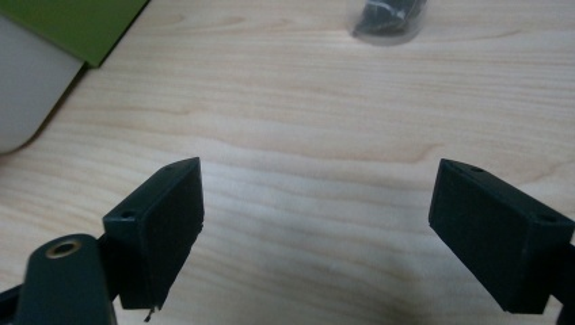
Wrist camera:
**Question:** How far from the surface at (27, 186) is the surface at (41, 22) in cm? Roughly is fine. Return JSON.
**Answer:** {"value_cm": 9}

**Question:** How far is the surface at (362, 174) from where the picture was taken in cm? Roughly is fine. Return JSON.
**Answer:** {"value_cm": 14}

**Question:** farther from camera: the surface at (187, 71) than the surface at (510, 121)? Return JSON.
**Answer:** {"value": true}

